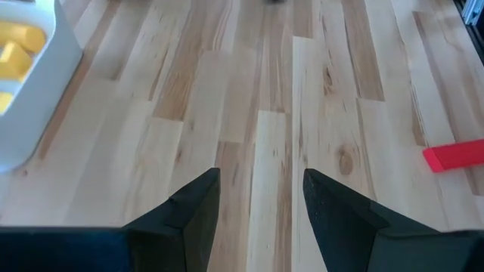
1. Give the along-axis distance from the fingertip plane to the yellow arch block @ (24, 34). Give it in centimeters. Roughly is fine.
About 22 cm
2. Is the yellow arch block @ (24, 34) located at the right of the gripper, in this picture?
No
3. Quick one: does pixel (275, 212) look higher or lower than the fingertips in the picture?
Lower
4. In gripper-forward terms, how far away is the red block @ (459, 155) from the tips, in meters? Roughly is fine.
About 0.18 m
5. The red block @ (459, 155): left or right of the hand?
Right
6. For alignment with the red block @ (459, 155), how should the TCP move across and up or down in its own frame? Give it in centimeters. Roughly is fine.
25 cm right, 7 cm down
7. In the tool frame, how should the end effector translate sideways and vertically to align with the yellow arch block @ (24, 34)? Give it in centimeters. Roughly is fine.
28 cm left, 7 cm up
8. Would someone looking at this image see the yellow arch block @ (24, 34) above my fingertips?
Yes
